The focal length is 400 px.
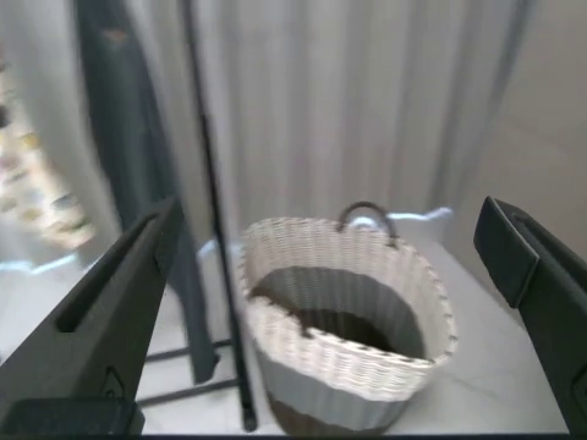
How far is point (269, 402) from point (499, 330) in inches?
30.96

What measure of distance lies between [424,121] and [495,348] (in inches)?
36.03

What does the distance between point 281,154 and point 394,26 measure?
0.606m

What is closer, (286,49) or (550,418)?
(550,418)

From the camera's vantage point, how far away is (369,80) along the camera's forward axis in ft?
4.787

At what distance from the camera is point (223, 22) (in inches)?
47.68

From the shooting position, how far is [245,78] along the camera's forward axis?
4.352ft

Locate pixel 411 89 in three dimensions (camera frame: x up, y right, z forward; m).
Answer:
(0.510, 0.461, 1.531)

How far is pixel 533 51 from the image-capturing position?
3.870 ft

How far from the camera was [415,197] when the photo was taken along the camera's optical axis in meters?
1.839

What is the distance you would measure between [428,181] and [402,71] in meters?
0.544

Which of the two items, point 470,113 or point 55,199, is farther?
point 470,113

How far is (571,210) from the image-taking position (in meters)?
1.095

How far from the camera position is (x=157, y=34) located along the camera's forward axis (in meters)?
1.188

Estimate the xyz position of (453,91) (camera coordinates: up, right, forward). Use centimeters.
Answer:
(52.3, 64.6, 158.1)

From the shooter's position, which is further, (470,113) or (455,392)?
(470,113)

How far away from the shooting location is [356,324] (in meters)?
1.082

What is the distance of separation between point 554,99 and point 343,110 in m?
0.687

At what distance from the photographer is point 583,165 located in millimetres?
1053

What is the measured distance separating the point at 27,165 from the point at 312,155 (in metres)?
1.094

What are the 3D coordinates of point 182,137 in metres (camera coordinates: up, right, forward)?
(0.288, -0.385, 1.380)

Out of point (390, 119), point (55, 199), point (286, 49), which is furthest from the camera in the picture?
point (390, 119)

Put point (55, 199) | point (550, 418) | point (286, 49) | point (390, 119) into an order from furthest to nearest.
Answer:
point (390, 119), point (286, 49), point (550, 418), point (55, 199)
